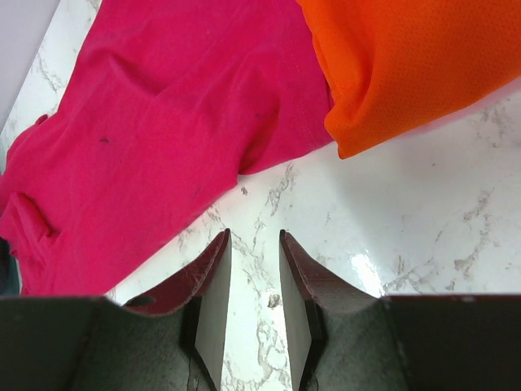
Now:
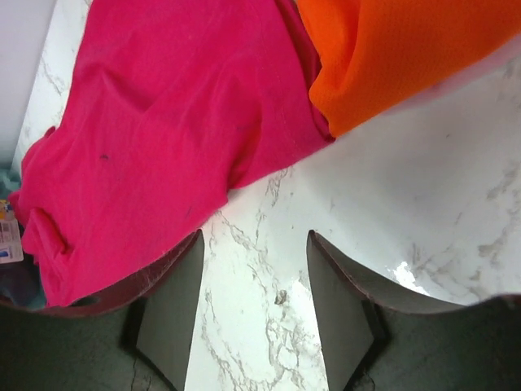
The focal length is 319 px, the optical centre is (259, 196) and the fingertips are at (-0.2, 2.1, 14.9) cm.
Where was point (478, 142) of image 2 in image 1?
[458, 173]
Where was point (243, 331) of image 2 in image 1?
[234, 333]
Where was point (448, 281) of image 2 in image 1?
[428, 290]
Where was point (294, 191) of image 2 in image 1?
[293, 203]
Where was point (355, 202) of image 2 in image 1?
[349, 216]
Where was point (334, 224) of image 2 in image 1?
[328, 235]
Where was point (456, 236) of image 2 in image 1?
[436, 251]
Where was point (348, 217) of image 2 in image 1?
[342, 229]
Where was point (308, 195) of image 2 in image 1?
[306, 208]
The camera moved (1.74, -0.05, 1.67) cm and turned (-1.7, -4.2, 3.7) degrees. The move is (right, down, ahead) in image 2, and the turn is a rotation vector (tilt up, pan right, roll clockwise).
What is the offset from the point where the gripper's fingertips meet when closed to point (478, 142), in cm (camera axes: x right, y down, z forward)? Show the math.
Match in image 1: (458, 173)
Lens distortion: small
With the camera's turn undone = (458, 173) rotated by (1.7, 4.2, -3.7) degrees = (490, 148)
Disparity in x = 490 - 478 = 12 px
Pixels from centre = 490 - 259 = 231 px
Depth = (focal length · move right - pixels from centre · move ahead) / disparity = (319 · 1.74 - 231 · 1.67) / 12 = (555.06 - 385.77) / 12 = 169.29 / 12 = 14.1 cm
Right of the camera = (x - centre x) · depth / focal length = (478 - 259) · 14.1 / 319 = 9.7 cm
Down from the camera = (y - centre y) · depth / focal length = (142 - 196) · 14.1 / 319 = -2.4 cm
From the fingertips = (right, down, depth) - fingertips = (9.7, -2.4, 14.1) - (-0.2, 2.1, 14.9) = (9.9, -4.5, -0.8) cm
Would the fingertips close on that exact spot? no
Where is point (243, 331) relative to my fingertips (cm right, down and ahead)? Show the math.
Match in image 1: (234, 333)
Lens distortion: small
With the camera's turn undone = (234, 333) rotated by (1.7, 4.2, -3.7) degrees = (266, 322)
Disparity in x = 266 - 243 = 23 px
Pixels from centre = 266 - 259 = 7 px
Depth = (focal length · move right - pixels from centre · move ahead) / disparity = (319 · 1.74 - 7 · 1.67) / 23 = (555.06 - 11.69) / 23 = 543.37 / 23 = 23.6 cm
Right of the camera = (x - centre x) · depth / focal length = (243 - 259) · 23.6 / 319 = -1.2 cm
Down from the camera = (y - centre y) · depth / focal length = (331 - 196) · 23.6 / 319 = 10.0 cm
From the fingertips = (right, down, depth) - fingertips = (-1.2, 10.0, 23.6) - (-0.2, 2.1, 14.9) = (-1.0, 7.9, 8.7) cm
Would the fingertips close on that exact spot? no
